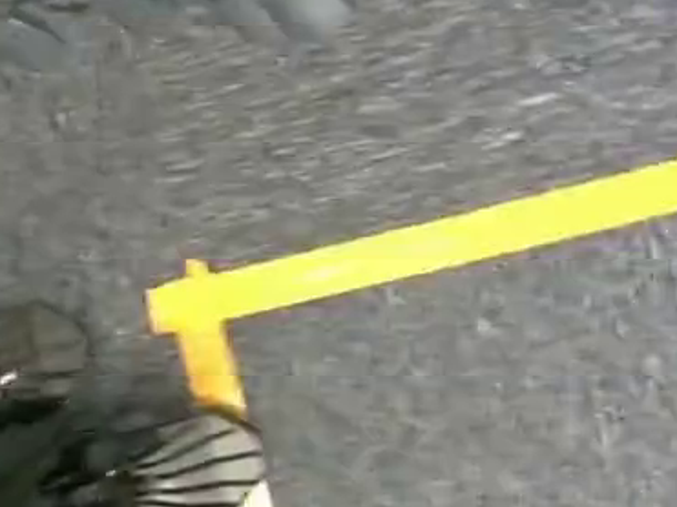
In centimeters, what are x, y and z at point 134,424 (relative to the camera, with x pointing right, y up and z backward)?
(-15.8, -13.2, -59.3)

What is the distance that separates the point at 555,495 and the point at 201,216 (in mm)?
345

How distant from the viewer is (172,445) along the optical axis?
59.0 centimetres

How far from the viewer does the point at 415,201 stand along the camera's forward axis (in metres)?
0.596

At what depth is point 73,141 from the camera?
0.554 metres

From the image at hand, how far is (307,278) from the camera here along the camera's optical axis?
59.1cm

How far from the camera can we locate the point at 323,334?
606 millimetres

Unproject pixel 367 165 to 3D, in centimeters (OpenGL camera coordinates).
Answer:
(1.9, 6.5, -58.7)

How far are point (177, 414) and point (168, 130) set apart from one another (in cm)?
21.8

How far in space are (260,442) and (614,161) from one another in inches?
13.13

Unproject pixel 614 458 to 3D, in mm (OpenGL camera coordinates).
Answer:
(202, -154, -651)

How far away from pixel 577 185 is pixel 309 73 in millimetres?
212

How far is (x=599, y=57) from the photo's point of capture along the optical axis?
1.957ft

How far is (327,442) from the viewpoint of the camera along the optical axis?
0.620 metres

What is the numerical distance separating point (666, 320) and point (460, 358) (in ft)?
0.502

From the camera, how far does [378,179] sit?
0.590 metres

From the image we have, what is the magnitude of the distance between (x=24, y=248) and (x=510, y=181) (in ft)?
1.194

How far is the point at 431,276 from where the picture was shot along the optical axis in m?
0.607
